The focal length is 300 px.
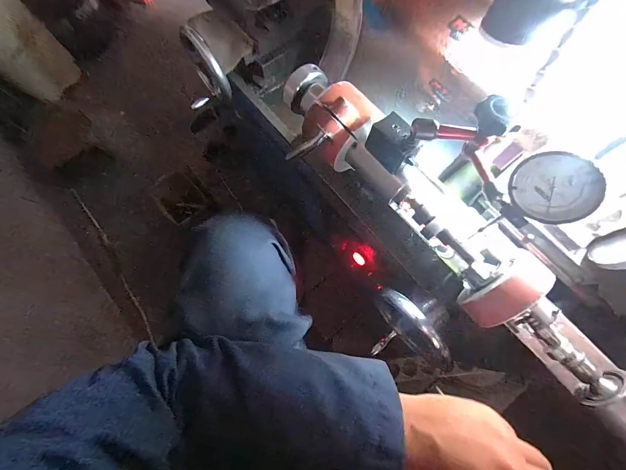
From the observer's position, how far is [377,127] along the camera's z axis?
0.290m

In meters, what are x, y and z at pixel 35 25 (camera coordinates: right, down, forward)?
(-1.055, -0.795, 1.125)

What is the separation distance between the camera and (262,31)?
1.718ft

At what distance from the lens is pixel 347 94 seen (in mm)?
332

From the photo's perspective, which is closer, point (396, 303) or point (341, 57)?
point (396, 303)

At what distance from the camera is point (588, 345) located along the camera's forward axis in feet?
1.007

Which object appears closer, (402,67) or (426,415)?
(426,415)

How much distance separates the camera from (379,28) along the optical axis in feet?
1.395

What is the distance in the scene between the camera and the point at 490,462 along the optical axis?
0.209 metres

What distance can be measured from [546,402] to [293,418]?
56.0cm

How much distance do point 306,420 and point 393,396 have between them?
8.4cm

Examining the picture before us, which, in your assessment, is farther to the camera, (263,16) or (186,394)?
(263,16)

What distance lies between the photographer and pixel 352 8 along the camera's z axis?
0.433m

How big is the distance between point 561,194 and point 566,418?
547 mm

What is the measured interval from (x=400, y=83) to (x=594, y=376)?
423 millimetres

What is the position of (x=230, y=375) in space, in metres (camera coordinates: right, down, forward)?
(-0.081, 0.138, 0.291)

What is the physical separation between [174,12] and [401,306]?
1.932 meters

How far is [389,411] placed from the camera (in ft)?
0.831

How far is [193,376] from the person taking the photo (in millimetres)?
274

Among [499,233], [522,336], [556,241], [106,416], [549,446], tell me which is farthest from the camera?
[549,446]

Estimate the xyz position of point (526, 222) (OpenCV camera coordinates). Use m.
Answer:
(0.305, -0.017, 0.423)

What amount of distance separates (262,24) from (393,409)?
0.599 metres

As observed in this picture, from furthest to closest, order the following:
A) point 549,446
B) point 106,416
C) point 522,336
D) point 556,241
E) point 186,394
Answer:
point 549,446 > point 556,241 > point 522,336 > point 186,394 > point 106,416
